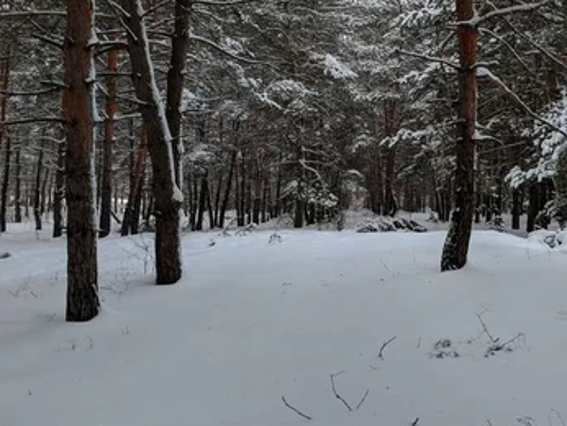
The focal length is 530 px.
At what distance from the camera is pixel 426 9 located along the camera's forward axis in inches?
379

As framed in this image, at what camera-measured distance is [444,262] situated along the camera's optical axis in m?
7.90

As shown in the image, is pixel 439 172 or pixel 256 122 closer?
pixel 439 172

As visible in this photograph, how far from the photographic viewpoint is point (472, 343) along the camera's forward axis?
17.7 ft

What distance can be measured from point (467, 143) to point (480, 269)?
6.20 feet

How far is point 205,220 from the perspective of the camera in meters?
47.2

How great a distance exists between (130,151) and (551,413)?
2836 centimetres

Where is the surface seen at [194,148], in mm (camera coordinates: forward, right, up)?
(24631, -3978, 2999)

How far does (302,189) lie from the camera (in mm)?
22438

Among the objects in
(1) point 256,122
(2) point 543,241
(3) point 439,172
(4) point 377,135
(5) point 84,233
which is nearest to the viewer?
(5) point 84,233

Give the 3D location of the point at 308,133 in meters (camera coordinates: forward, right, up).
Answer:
(22.76, 1.13, 3.46)

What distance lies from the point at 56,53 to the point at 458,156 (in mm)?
13127

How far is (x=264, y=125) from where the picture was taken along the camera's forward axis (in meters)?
23.5

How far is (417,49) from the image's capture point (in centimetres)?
1845

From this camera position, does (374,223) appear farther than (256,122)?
No

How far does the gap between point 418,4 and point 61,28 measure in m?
7.34

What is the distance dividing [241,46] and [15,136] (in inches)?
648

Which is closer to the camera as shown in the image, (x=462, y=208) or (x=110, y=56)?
(x=462, y=208)

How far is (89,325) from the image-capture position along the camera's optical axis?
6636mm

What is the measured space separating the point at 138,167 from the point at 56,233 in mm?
5776

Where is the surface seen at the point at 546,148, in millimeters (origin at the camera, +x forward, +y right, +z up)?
(10087, 5308, 1296)

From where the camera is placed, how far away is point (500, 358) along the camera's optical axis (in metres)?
5.02

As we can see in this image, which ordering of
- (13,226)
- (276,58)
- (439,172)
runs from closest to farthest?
(276,58) → (439,172) → (13,226)
